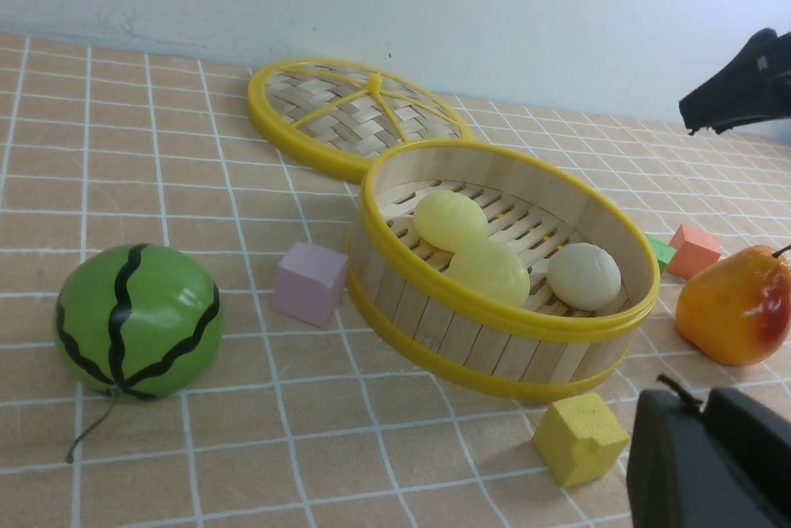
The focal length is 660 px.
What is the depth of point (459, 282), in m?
0.41
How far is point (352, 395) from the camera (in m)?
0.38
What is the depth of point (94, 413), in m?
0.32
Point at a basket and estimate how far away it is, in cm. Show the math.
Position in the image: (537, 353)
Endpoints: (359, 203), (631, 339)
Apparent span = sqrt((631 - 359)^2 + (339 - 203)^2) = 304 px
Real span: about 19.3 cm
Distance = focal length * real span / apparent span = 660 * 19.3 / 304 = 41.9 cm
